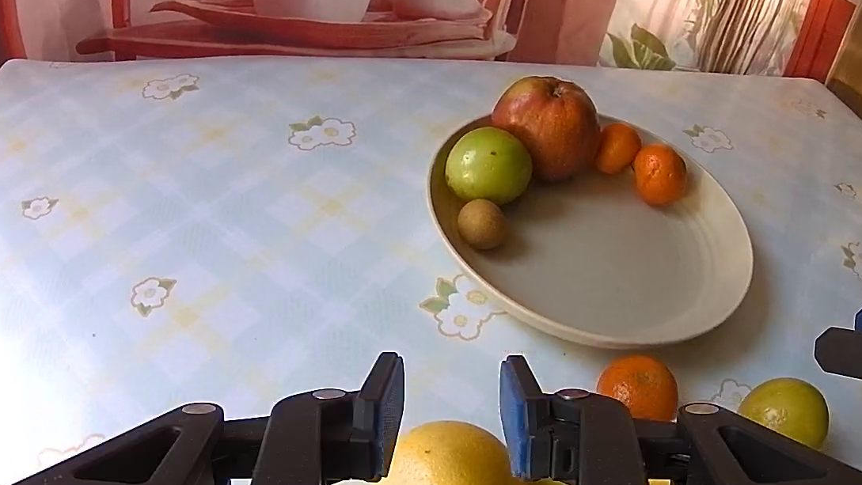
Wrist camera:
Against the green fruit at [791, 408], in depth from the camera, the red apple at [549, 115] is farther.
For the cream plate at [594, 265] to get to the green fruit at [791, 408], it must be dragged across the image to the right.
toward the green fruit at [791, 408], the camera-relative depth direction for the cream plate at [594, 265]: closer
